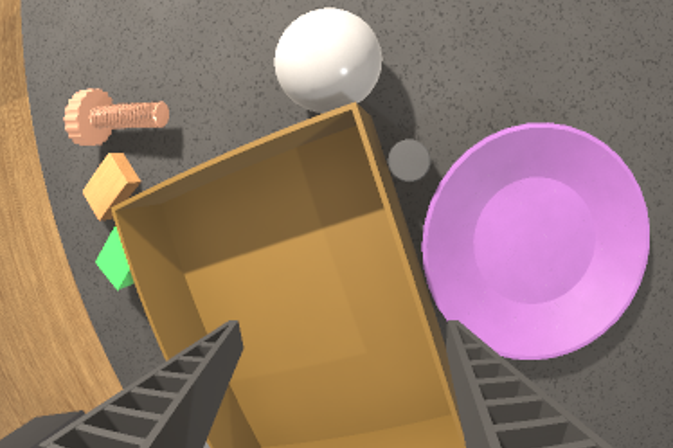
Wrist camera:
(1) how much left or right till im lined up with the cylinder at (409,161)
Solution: Right by 2.9 cm.
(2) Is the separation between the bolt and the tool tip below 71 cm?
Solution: Yes.
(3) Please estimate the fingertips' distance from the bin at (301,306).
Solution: 18.2 cm.
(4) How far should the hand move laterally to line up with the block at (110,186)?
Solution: Left by 21.1 cm.
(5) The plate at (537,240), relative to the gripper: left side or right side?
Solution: Right.
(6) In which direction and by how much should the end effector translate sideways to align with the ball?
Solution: Left by 1.6 cm.
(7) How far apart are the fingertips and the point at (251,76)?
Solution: 23.1 cm.
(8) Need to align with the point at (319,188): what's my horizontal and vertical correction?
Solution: Left by 3.1 cm, up by 0.9 cm.
